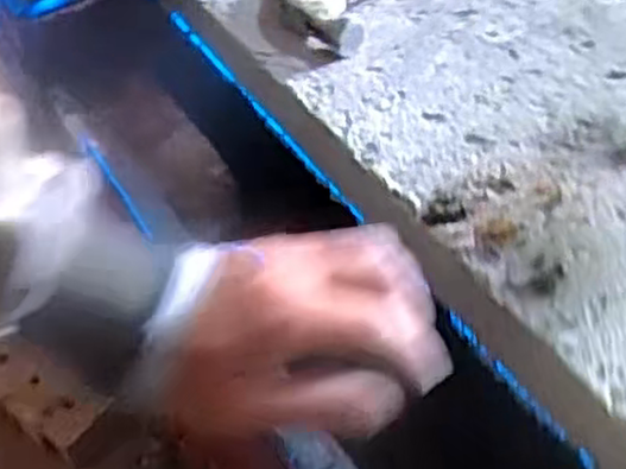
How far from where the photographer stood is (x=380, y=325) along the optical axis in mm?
384

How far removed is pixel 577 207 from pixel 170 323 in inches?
11.92

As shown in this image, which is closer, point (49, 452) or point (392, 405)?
point (392, 405)

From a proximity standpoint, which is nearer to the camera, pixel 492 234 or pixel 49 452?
pixel 492 234

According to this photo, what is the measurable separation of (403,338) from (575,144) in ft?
0.91

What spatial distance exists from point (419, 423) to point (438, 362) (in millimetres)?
440

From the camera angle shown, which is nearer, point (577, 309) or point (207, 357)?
point (207, 357)

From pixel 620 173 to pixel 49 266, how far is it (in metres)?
0.39

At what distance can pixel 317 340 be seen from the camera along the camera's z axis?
0.38 meters

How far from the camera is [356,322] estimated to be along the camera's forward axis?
0.38 meters

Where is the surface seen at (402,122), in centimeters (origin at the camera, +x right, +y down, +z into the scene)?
(6.3, -7.9, 63.1)

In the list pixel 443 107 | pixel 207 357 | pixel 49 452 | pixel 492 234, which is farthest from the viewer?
pixel 49 452

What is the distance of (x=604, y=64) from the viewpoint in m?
0.67

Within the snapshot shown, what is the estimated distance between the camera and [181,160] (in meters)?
0.84

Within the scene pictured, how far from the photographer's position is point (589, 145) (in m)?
0.60

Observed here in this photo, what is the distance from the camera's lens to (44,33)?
2.959ft

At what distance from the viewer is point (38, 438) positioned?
1.15 m

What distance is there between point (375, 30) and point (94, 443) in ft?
2.31

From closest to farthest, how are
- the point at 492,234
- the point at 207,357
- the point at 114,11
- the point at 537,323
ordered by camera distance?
the point at 207,357 < the point at 537,323 < the point at 492,234 < the point at 114,11

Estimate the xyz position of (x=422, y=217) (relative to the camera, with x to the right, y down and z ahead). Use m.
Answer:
(0.069, -0.011, 0.565)

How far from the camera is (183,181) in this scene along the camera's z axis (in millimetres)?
831

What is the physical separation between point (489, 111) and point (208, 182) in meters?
0.29

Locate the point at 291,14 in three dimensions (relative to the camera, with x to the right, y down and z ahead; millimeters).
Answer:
(-17, -177, 710)
